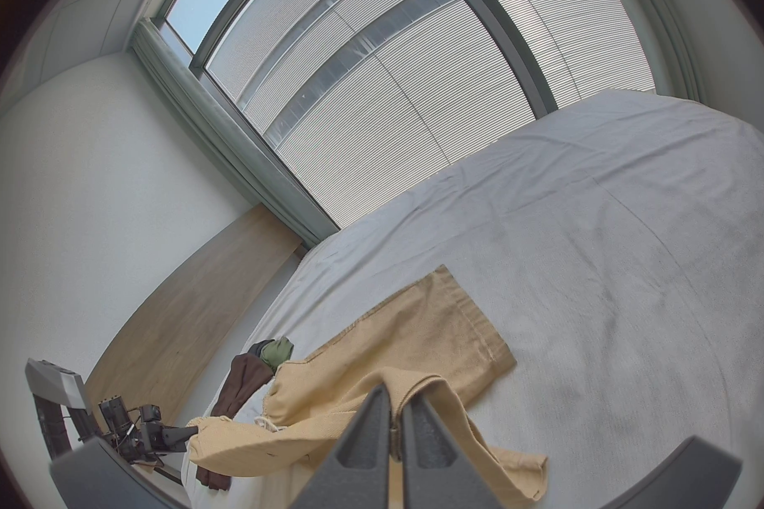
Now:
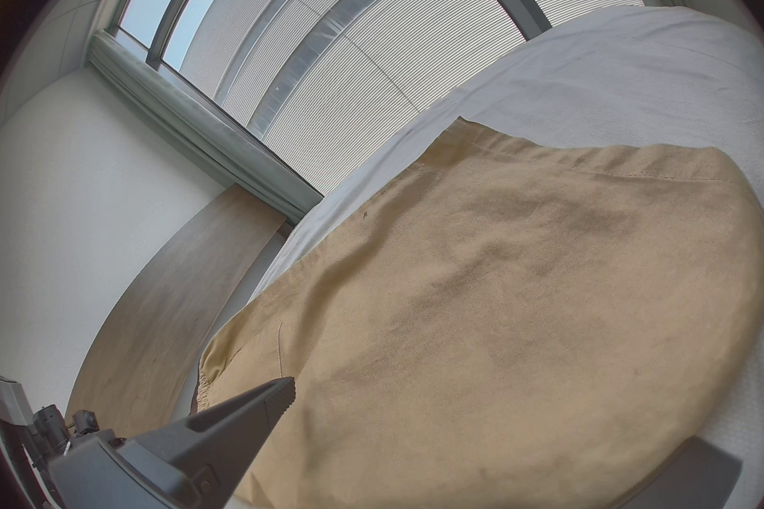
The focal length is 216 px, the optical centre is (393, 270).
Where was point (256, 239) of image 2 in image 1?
[275, 257]
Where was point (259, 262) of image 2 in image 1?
[275, 278]
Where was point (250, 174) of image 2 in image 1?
[276, 199]
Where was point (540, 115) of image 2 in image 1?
[483, 263]
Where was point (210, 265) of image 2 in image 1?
[233, 276]
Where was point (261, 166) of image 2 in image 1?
[287, 194]
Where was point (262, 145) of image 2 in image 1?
[290, 174]
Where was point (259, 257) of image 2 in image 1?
[276, 274]
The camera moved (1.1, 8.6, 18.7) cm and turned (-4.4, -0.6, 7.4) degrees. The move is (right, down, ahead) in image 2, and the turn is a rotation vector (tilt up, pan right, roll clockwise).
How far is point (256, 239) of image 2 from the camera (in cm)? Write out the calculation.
Same point in image 1: (275, 257)
Lens distortion: too large to triangulate
Depth ≈ 101.7 cm
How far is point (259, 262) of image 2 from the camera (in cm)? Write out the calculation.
Same point in image 1: (275, 278)
Lens distortion: too large to triangulate
Depth ≈ 99.9 cm
